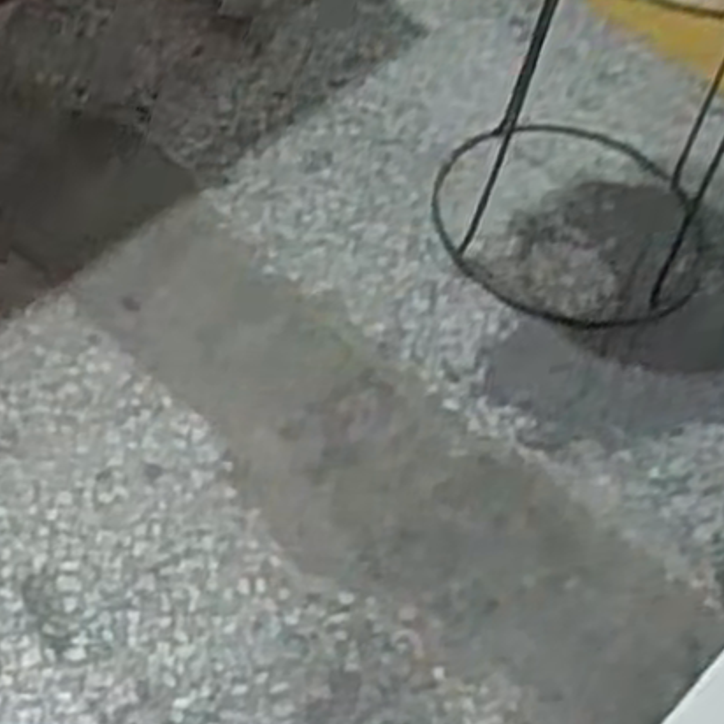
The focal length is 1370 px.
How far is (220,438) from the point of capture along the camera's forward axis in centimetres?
143.6

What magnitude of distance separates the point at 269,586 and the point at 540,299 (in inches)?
20.07

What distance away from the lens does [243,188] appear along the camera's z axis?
165.4cm

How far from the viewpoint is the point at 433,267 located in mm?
1622

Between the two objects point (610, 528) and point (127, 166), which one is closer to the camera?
point (610, 528)

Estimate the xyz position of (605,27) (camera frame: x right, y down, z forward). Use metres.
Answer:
(0.314, -0.433, 1.827)

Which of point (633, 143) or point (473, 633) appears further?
point (633, 143)

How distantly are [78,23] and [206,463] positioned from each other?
0.73 meters

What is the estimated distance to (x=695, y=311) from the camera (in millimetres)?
1649

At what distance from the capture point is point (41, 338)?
1470 millimetres

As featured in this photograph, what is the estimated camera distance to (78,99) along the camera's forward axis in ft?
5.72

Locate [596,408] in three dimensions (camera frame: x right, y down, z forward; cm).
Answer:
(26.1, 5.3, 154.9)

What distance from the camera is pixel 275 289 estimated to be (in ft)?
5.20

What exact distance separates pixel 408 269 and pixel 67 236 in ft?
1.41

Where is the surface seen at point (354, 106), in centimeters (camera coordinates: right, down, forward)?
(-1.1, -32.5, 176.4)

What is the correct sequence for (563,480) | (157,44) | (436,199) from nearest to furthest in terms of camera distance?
(563,480) < (436,199) < (157,44)

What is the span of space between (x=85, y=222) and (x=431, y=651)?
718 mm

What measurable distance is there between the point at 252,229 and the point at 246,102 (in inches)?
8.61

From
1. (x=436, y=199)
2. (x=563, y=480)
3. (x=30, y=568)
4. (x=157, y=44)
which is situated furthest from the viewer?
(x=157, y=44)

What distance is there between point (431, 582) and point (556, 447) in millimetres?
228

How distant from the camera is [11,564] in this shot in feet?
4.30

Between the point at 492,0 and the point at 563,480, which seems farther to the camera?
the point at 492,0

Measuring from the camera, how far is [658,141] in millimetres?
1817
